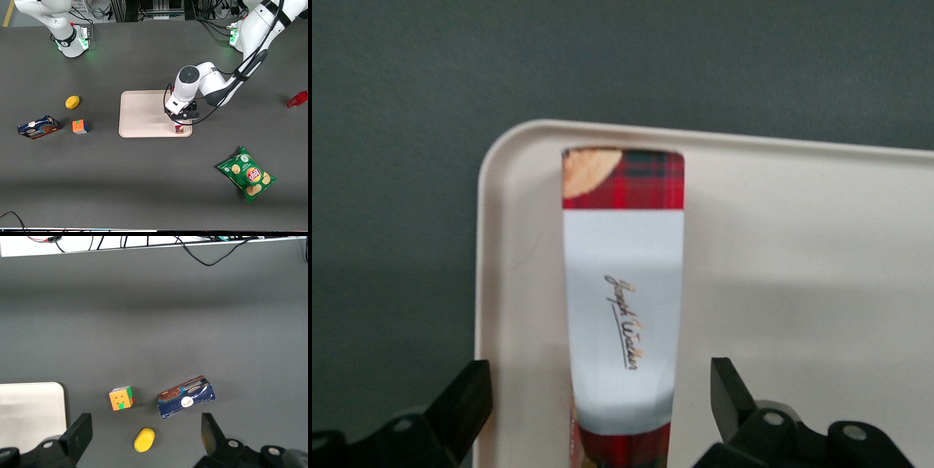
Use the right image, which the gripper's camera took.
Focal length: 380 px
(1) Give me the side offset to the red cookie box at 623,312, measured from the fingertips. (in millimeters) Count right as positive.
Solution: +11
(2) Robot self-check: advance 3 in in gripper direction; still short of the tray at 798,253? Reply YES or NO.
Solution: NO
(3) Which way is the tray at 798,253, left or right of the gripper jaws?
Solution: right
